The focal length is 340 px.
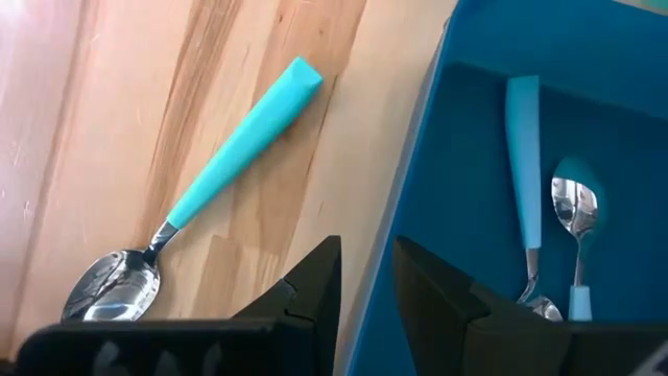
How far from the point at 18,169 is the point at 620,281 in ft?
1.120

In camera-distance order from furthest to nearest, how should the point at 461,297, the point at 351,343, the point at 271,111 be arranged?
the point at 351,343
the point at 271,111
the point at 461,297

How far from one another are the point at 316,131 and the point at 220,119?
0.170ft

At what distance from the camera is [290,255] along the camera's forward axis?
0.189m

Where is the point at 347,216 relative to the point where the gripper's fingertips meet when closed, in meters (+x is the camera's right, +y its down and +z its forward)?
(-0.005, -0.005, 0.076)

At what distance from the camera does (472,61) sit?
0.564 feet

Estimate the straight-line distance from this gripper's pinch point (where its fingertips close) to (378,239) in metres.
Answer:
0.078

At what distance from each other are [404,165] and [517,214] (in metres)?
0.069

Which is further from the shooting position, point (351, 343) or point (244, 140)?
point (351, 343)

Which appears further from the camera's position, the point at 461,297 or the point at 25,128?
the point at 25,128

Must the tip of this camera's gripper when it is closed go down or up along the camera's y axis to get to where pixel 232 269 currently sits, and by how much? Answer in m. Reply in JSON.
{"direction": "down", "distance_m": 0.026}

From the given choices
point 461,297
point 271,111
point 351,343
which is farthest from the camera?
point 351,343

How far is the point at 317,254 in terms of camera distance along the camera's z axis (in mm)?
90

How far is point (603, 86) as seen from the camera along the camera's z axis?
0.168 meters

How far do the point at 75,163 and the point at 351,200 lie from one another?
6.06 inches

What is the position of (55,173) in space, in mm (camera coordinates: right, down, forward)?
(-157, -10, 187)

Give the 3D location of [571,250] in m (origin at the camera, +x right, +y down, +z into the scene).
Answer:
(0.129, 0.032, 0.184)

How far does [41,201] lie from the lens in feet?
0.619

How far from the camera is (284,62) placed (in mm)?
176

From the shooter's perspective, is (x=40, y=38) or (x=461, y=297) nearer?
(x=461, y=297)

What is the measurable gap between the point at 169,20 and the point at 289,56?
6.6 cm

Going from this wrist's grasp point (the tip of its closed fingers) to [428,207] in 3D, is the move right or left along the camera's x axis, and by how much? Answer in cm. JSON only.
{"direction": "right", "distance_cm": 4.0}

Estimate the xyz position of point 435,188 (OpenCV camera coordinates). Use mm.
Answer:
(53, -1, 182)

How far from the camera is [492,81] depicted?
17.4cm

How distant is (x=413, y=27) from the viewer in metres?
0.172

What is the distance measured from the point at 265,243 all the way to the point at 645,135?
0.211 m

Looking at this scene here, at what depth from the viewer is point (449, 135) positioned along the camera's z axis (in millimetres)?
178
